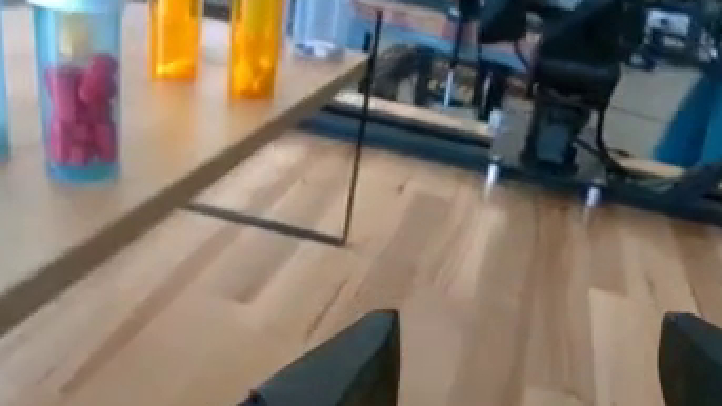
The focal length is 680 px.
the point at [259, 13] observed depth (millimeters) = 343
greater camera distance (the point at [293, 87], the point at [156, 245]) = point at [156, 245]
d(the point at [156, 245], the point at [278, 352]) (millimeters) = 148
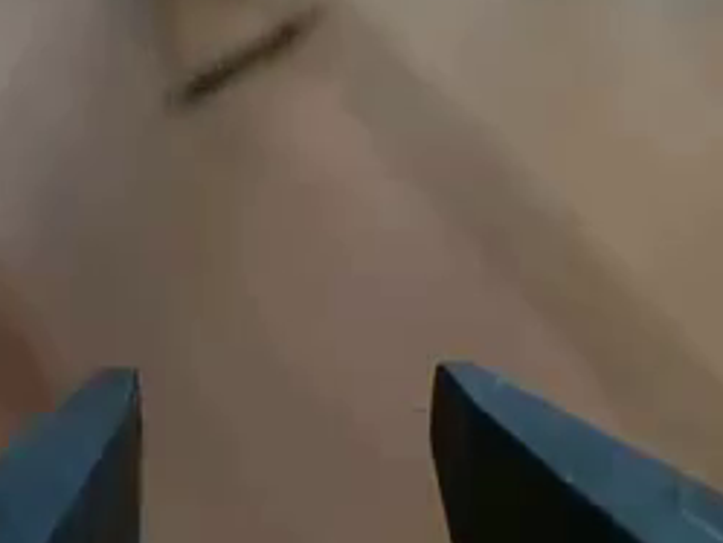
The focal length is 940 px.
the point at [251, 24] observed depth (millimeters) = 428
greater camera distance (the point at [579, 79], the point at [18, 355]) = point at [18, 355]
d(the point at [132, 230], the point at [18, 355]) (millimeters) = 67
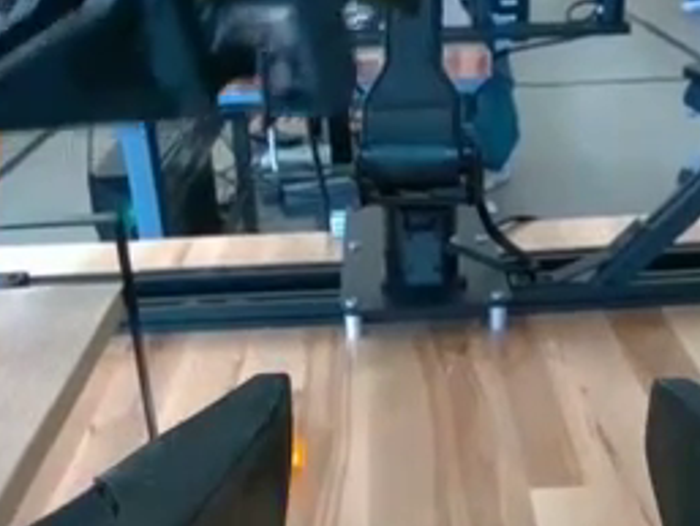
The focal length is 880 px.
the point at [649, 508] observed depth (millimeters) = 463
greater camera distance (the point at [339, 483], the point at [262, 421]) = point at [339, 483]
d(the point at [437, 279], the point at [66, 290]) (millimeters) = 320
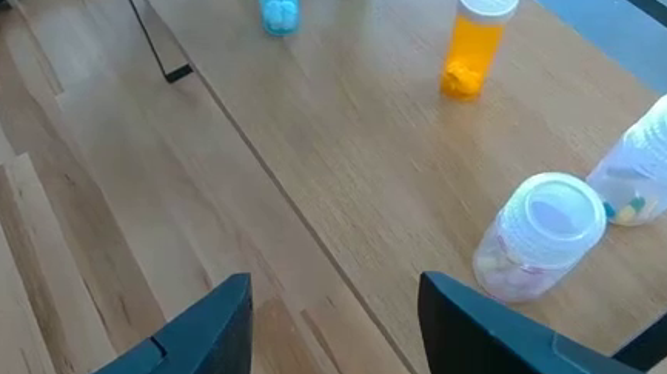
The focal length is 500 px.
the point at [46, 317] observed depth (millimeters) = 369
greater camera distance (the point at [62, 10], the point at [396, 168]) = point at [62, 10]
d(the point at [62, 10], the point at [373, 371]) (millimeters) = 496
